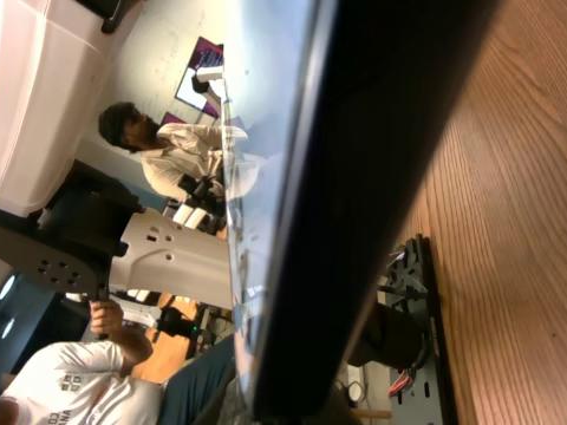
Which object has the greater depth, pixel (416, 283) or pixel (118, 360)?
pixel (118, 360)
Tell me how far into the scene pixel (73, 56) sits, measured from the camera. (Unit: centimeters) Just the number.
20.7
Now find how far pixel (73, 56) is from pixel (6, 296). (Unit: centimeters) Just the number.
433.3
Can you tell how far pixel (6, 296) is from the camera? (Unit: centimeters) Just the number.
363.0
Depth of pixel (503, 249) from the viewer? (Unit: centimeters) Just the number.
41.4
